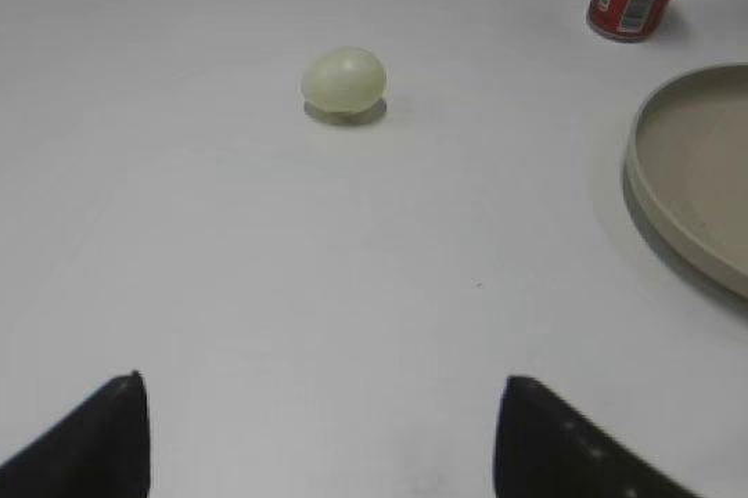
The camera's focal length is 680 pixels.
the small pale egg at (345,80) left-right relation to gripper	Right.
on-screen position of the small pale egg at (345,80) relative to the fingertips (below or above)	Above.
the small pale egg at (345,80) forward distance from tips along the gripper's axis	36.3 cm.
